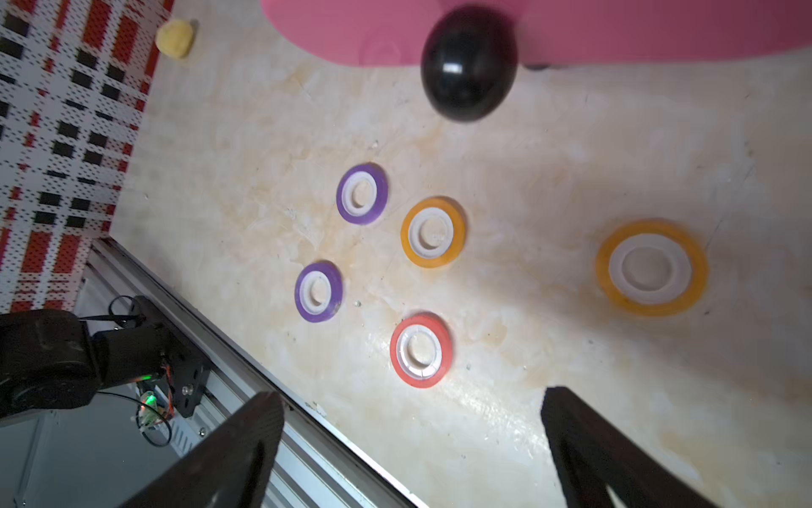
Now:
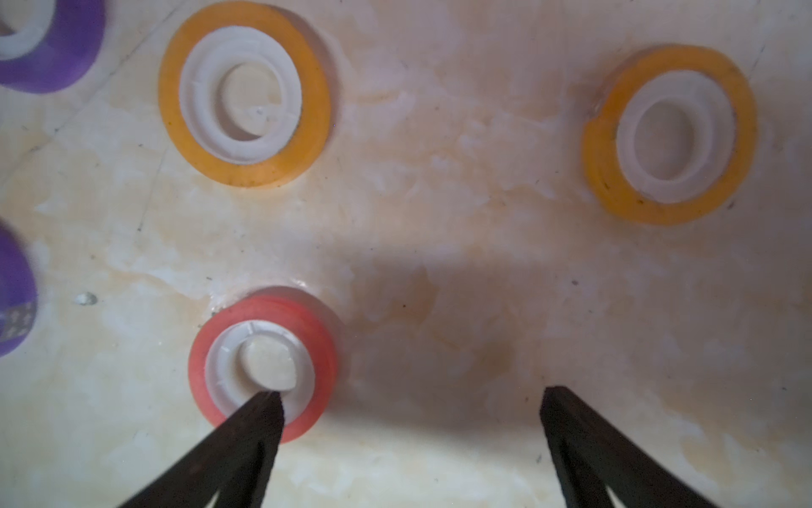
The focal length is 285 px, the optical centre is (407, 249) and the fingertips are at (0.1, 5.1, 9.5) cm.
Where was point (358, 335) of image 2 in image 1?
[464, 344]
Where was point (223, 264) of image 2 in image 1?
[410, 298]
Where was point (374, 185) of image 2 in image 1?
[480, 272]
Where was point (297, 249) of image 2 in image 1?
[441, 297]
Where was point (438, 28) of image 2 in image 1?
[517, 206]
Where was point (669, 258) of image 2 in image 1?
[657, 339]
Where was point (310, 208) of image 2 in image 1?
[450, 279]
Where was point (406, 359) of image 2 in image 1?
[487, 364]
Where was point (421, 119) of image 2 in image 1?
[505, 245]
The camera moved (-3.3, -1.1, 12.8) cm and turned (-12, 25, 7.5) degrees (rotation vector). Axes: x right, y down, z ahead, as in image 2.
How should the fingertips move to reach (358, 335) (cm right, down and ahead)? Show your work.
Match in image 1: (464, 344)
Lens distortion: small, but non-square pixels can throw off triangulation
Estimated depth ~ 11.6 cm
Right of the camera ~ -2.0 cm
Down from the camera ~ 3.3 cm
Offset = (right, down, depth) - fingertips = (-2.0, 3.3, 11.6) - (0.1, 5.1, 9.5) = (-2.1, -1.8, 2.1) cm
If I closed now, would that point be between the fingertips? no
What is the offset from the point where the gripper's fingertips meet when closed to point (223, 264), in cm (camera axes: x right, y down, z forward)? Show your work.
Match in image 1: (410, 298)
Lens distortion: small
Without the rotation = (410, 298) rotated by (12, -25, -7.5) degrees = (282, 247)
Disparity in x = 282 - 223 = 59 px
Pixels from centre = 282 - 407 = -125 px
Depth = (focal length * move right - pixels from centre * move ahead) / disparity = (285 * (-3.3) - (-125) * 12.8) / 59 = (-940.5 - (-1600)) / 59 = 659.5 / 59 = 11.2 cm
Right of the camera = (x - centre x) * depth / focal length = (223 - 407) * 11.2 / 285 = -7.2 cm
Down from the camera = (y - centre y) * depth / focal length = (264 - 249) * 11.2 / 285 = 0.6 cm
Offset = (right, down, depth) - fingertips = (-7.2, 0.6, 11.2) - (0.1, 5.1, 9.5) = (-7.3, -4.5, 1.7) cm
If I closed now, would that point be between the fingertips? no
